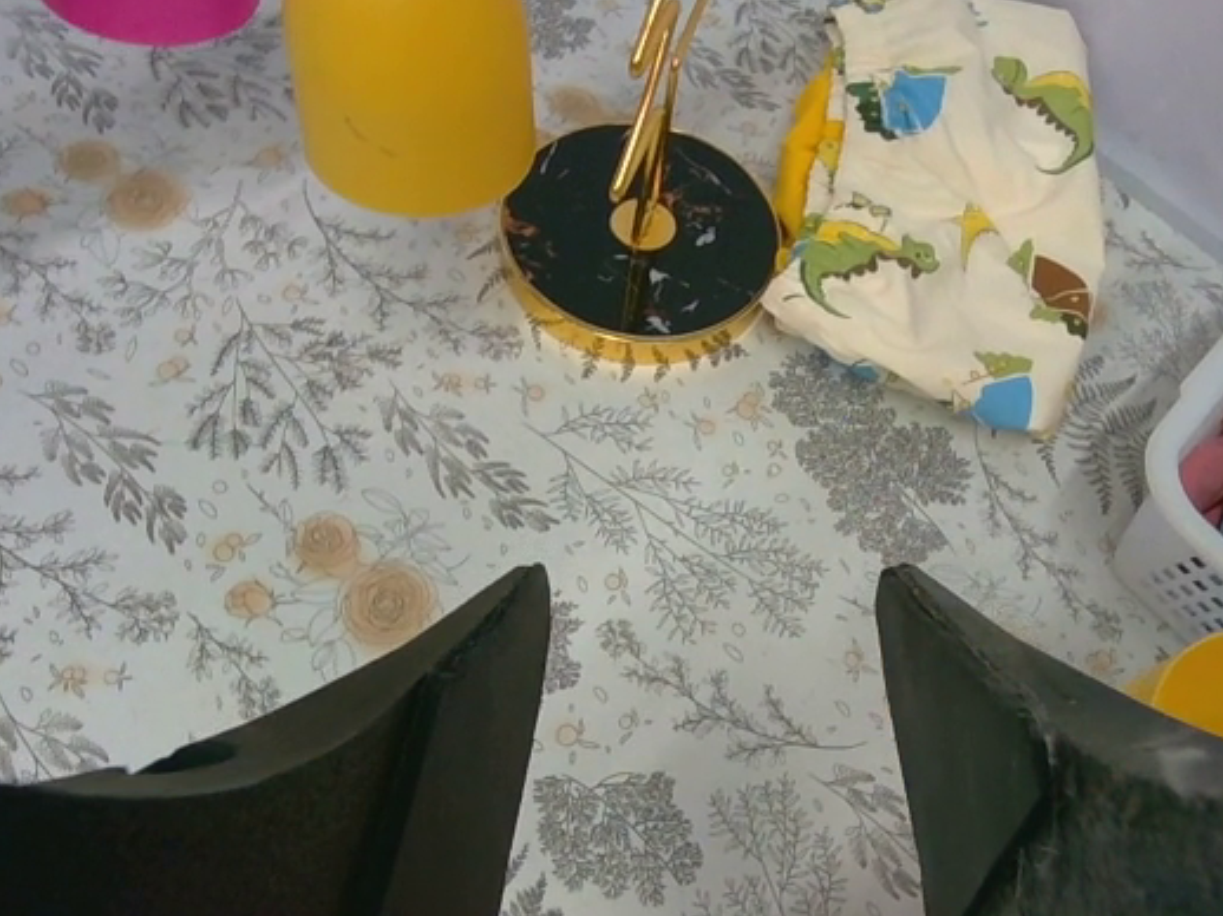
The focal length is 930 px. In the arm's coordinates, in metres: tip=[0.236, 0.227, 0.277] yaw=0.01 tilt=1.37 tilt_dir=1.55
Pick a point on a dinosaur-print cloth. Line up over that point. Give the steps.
Dinosaur-print cloth: at (943, 270)
Going straight down, the gripper lands at: (613, 808)
Offset right in the image ≈ 0.155 m
Offset up in the image ≈ 0.265 m
Image right, in the arm's axes = (cos(yaw), sin(yaw)) = (cos(0.01), sin(0.01)) = (1.000, 0.010)
Image up, in the arm's axes = (-sin(yaw), cos(yaw)) = (-0.010, 1.000)
Move = offset right * image right + offset up * image up = 0.155 * (1.000, 0.010) + 0.265 * (-0.010, 1.000) = (0.152, 0.267) m
Goal = tip + move = (0.236, 0.227) + (0.152, 0.267) = (0.388, 0.494) m
Length of the move = sqrt(0.152^2 + 0.267^2) = 0.307 m
Lined up before moving (within 0.02 m)? 0.307 >= 0.02, so no
